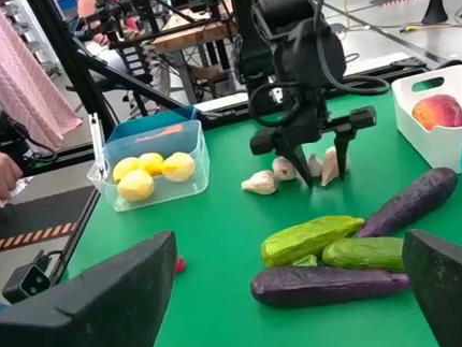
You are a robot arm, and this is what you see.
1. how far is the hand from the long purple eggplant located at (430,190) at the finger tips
About 389 mm
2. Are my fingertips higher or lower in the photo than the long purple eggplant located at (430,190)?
Lower
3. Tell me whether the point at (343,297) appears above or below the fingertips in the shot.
Below
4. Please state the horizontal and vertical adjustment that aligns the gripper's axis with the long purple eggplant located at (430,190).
200 mm right, then 101 mm down
